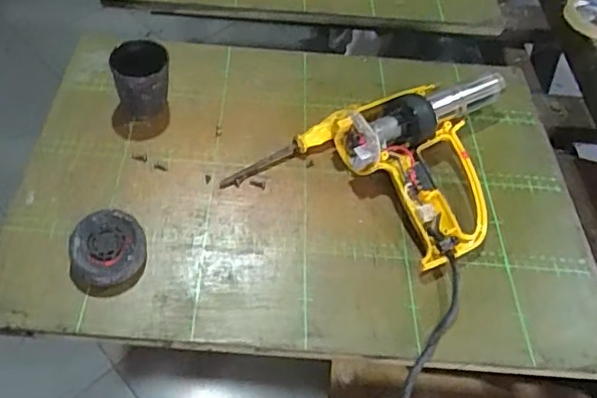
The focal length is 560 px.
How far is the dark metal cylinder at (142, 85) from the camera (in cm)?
65.6
